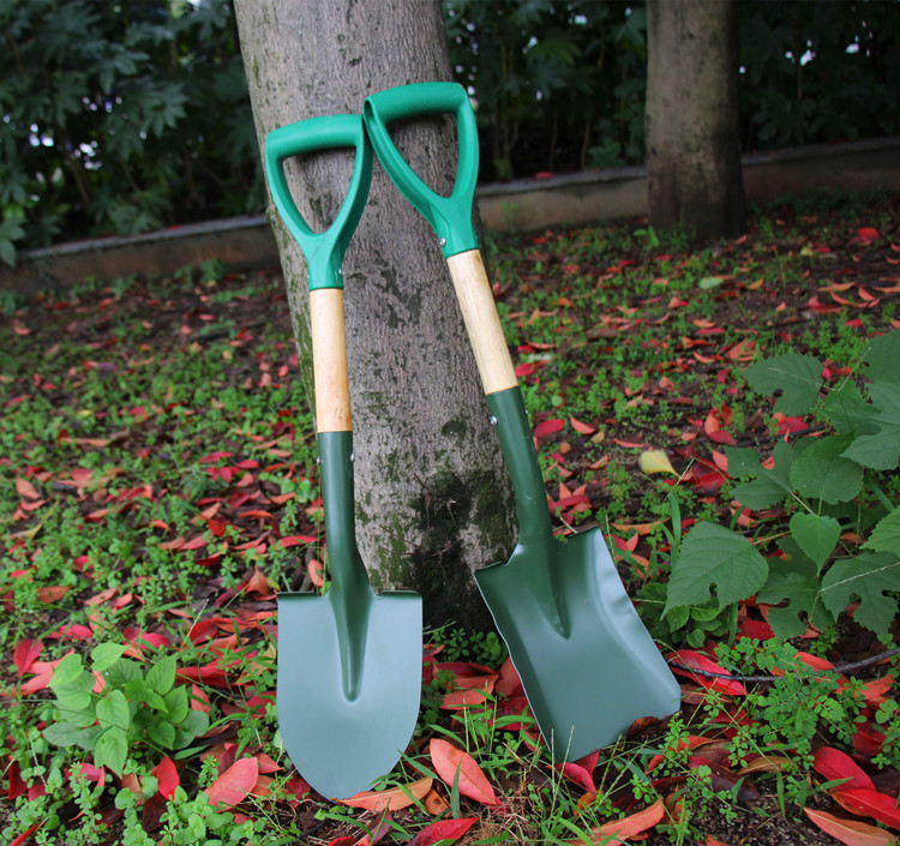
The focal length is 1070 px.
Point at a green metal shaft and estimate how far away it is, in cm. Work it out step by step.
Location: (345, 555)
Edge pixels: (333, 432), (354, 699)
Size in pixels = √((354 - 333)² + (699 - 432)²) = 268 px
Real size ≈ 27.2 cm
Depth = focal length × real size / size in pixels = 1070 × 27.2 / 268 = 108.6 cm
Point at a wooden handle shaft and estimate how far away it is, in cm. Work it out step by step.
Location: (481, 322)
Edge pixels: (462, 252), (502, 390)
Size in pixels = √((502 - 462)² + (390 - 252)²) = 144 px
Real size ≈ 14.5 cm
Depth = focal length × real size / size in pixels = 1070 × 14.5 / 144 = 107.7 cm
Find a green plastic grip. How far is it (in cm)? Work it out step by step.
Location: (352, 204)
Edge pixels: (317, 118), (325, 287)
Size in pixels = √((325 - 317)² + (287 - 118)²) = 169 px
Real size ≈ 17.3 cm
Depth = focal length × real size / size in pixels = 1070 × 17.3 / 169 = 109.5 cm
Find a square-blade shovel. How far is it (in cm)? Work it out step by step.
Location: (541, 573)
Edge pixels: (407, 88), (609, 741)
Size in pixels = √((609 - 407)² + (741 - 88)²) = 684 px
Real size ≈ 69.4 cm
Depth = focal length × real size / size in pixels = 1070 × 69.4 / 684 = 108.6 cm
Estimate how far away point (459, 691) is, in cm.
117.2
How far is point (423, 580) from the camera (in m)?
1.262
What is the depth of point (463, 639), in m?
1.272
